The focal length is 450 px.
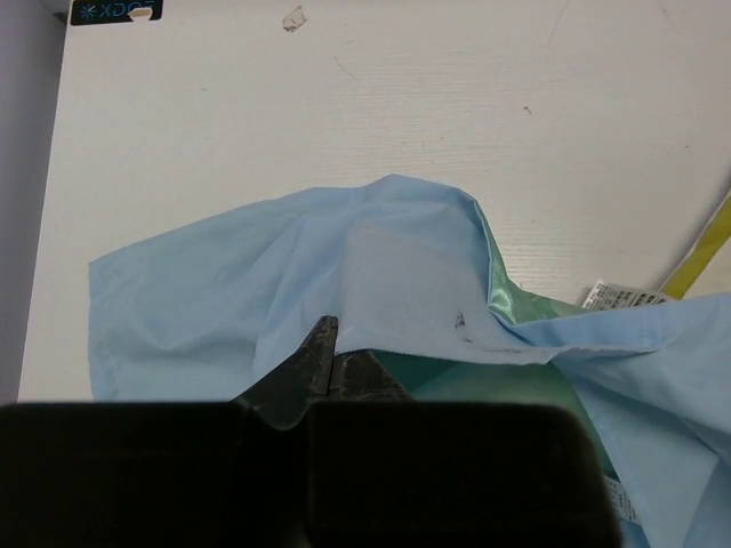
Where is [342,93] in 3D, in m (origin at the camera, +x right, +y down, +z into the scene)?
(-0.015, -0.192, 0.463)

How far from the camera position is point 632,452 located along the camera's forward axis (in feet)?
1.01

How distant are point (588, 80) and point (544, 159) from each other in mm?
96

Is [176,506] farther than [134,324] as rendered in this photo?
No

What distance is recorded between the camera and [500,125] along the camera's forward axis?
1.445 feet

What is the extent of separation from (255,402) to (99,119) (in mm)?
524

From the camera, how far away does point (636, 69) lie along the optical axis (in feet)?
1.44

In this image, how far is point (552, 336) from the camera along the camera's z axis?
1.013 ft

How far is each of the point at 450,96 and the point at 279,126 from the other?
0.18m

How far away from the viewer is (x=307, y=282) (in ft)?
1.33

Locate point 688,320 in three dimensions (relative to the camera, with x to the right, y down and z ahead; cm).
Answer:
(21.4, 2.7, 28.7)

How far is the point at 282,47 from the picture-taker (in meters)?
0.48

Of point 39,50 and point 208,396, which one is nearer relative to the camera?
point 208,396

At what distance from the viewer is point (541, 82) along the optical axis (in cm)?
44.5

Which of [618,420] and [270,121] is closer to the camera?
[618,420]

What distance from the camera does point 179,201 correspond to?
0.46m

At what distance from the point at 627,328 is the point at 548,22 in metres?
0.34
